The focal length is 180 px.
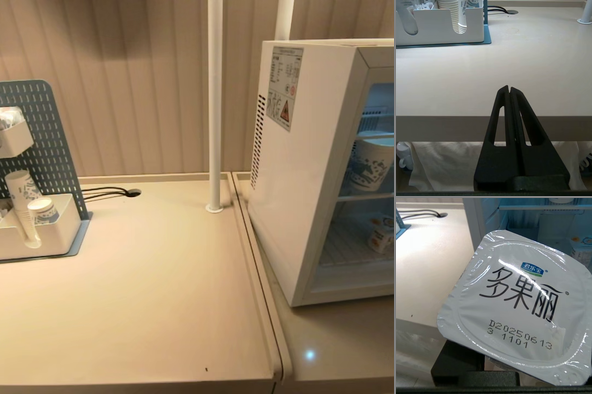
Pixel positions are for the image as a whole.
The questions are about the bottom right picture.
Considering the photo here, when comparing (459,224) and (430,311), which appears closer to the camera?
(430,311)

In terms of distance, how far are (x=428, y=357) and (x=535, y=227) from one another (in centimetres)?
77.9

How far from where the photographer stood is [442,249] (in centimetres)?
68.1

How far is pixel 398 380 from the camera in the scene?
4.116 feet

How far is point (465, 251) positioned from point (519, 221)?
0.255 m

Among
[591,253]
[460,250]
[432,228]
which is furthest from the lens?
[432,228]

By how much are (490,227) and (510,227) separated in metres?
0.143

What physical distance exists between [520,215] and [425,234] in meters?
0.495

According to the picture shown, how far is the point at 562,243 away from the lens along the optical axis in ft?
1.706

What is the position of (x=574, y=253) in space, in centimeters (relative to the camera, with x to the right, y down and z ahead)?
(19.6, -10.3, 42.2)

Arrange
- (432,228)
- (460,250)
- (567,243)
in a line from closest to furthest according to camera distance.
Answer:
(567,243), (460,250), (432,228)

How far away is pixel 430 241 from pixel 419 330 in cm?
40.4

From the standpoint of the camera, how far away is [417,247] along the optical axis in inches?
28.18

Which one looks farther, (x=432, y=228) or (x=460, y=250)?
(x=432, y=228)

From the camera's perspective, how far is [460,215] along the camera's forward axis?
34.65 inches

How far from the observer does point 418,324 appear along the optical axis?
45.9cm

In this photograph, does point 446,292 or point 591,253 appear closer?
point 591,253

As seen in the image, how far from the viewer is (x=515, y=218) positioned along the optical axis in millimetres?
460

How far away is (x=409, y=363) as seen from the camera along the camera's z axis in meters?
0.920

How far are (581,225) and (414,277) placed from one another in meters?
0.535

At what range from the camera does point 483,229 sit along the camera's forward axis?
34.0cm

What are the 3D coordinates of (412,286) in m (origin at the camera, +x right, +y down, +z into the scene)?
(-0.251, -0.030, 0.554)

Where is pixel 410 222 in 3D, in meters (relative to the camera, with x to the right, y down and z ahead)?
(-0.411, -0.363, 0.886)
